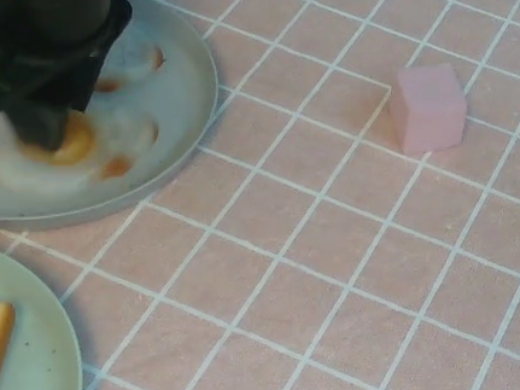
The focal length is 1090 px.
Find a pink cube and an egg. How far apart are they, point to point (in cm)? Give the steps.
Pink cube: at (427, 105), depth ≈ 62.6 cm
Egg: at (110, 133), depth ≈ 62.3 cm
Difference across the image ≈ 18.2 cm
Depth difference = 62.6 - 62.3 = 0.3 cm
Straight-line distance = √(difference across the image² + depth difference²) = √(18.2² + 0.3²) = 18.2 cm
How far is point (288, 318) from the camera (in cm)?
55.6
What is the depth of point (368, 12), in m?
0.74
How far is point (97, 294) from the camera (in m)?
0.55
